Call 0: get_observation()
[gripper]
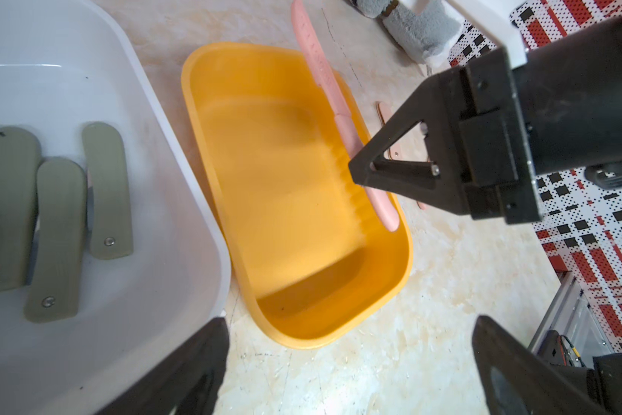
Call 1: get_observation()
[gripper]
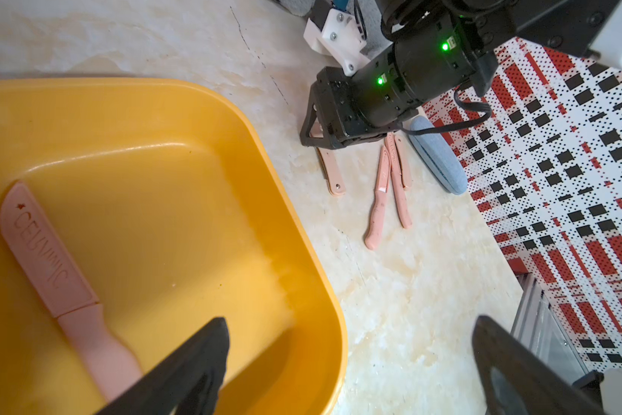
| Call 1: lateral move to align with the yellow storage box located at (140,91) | 0.145 m left |
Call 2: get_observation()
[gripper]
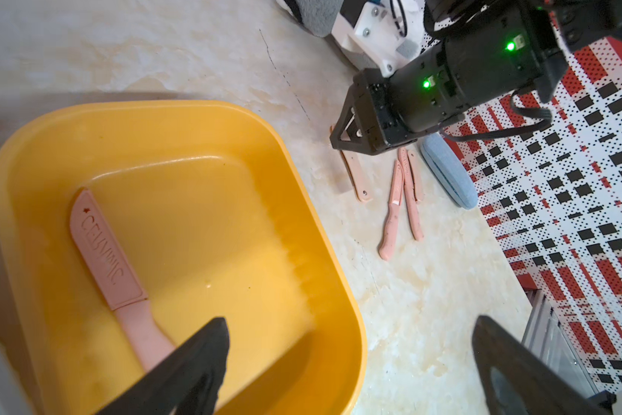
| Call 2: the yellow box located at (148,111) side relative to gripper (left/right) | Left |
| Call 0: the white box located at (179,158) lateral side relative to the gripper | Left |
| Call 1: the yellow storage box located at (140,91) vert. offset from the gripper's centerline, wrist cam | 0.063 m up |
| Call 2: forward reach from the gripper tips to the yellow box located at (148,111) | 0.123 m |
